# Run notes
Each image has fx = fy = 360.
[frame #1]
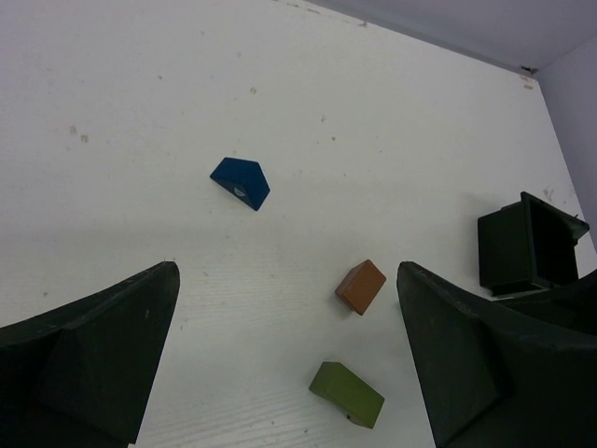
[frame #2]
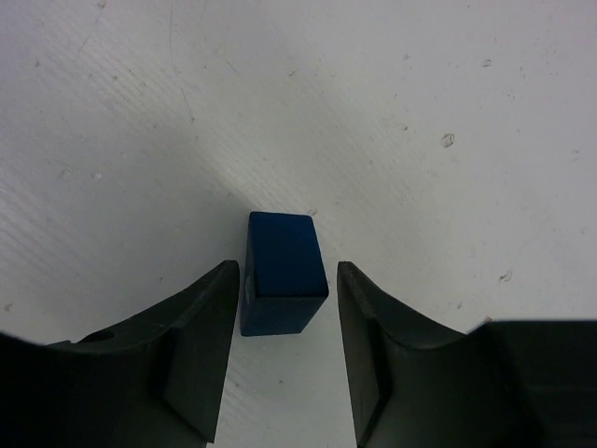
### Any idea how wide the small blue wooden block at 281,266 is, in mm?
34

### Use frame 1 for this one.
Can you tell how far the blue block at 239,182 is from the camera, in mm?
338

